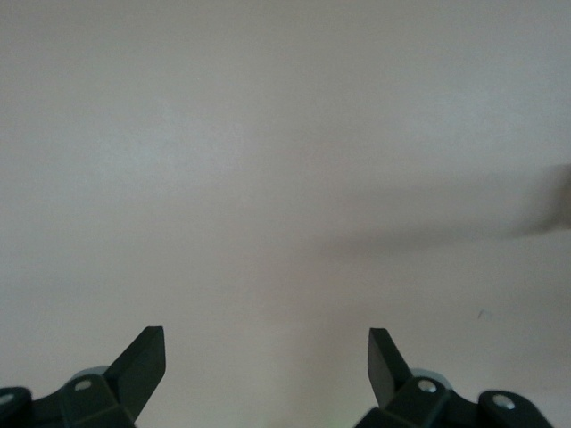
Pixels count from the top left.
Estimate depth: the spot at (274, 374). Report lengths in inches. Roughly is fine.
Approximately 26 in
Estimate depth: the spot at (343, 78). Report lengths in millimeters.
Approximately 591 mm
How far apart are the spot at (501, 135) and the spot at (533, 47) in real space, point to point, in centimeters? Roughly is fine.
Approximately 15 cm
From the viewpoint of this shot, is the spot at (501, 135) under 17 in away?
Nope
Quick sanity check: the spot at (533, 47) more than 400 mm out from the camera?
Yep
